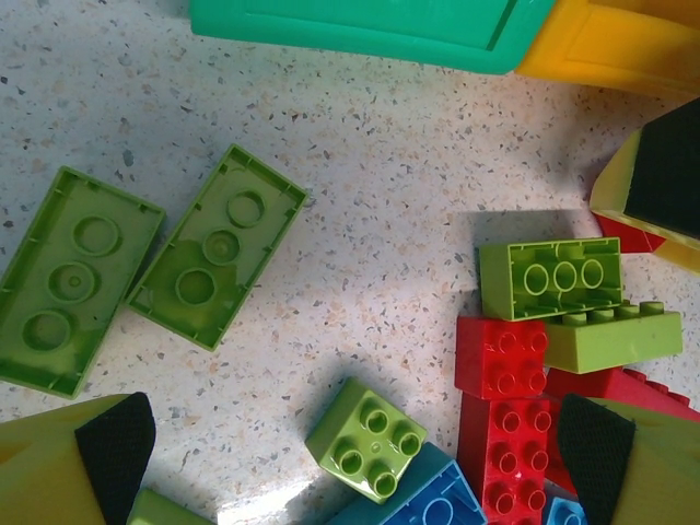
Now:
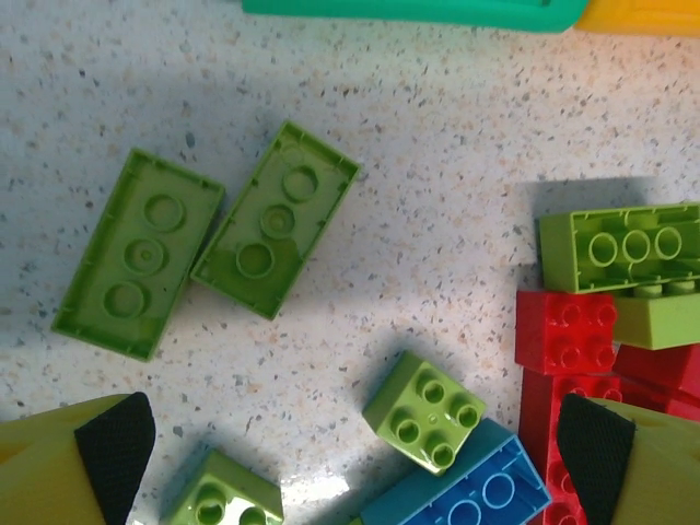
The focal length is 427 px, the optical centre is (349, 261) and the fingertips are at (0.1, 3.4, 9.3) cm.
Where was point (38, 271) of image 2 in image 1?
out of view
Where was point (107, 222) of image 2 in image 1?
[30, 246]
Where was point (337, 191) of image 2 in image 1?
[284, 217]
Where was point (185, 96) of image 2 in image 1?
[123, 112]
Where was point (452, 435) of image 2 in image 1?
[394, 463]
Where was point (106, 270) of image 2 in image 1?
[27, 298]
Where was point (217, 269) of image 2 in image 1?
[154, 297]
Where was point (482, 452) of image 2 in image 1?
[423, 478]
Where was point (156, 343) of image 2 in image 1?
[84, 376]
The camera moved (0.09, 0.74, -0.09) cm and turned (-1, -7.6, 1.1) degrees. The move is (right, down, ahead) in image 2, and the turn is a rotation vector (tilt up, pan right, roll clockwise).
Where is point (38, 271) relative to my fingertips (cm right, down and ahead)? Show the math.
Match in image 1: out of view, so can't triangulate
Depth by eye ≈ 14.3 cm
Right of the camera ≈ -10.6 cm
Down from the camera ≈ 0.3 cm
From the fingertips = (right, down, depth) − fingertips = (-10.6, 0.3, 14.3) − (0.1, 3.4, 9.3) = (-10.7, -3.1, 5.0) cm
Between the fingers? no
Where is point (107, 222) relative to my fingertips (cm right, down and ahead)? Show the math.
Match in image 1: (30, 246)
Lens distortion: small
Corrected for the turn = (30, 246) rotated by (1, 7.6, -1.1) degrees = (110, 245)
Disparity in y = 245 − 222 = 23 px
Pixels from centre = 245 − 261 = -16 px
Depth = (focal length × move down − pixels from centre × move ahead) / disparity = (427 × 0.74 − (-16) × (-0.09)) / 23 = (315.98 − 1.44) / 23 = 314.54 / 23 = 13.7 cm
Right of the camera = (x − centre x) × depth / focal length = (107 − 349) × 13.7 / 427 = -7.8 cm
Down from the camera = (y − centre y) × depth / focal length = (222 − 261) × 13.7 / 427 = -1.3 cm
From the fingertips = (right, down, depth) − fingertips = (-7.8, -1.3, 13.7) − (0.1, 3.4, 9.3) = (-7.9, -4.7, 4.4) cm
Between the fingers? no
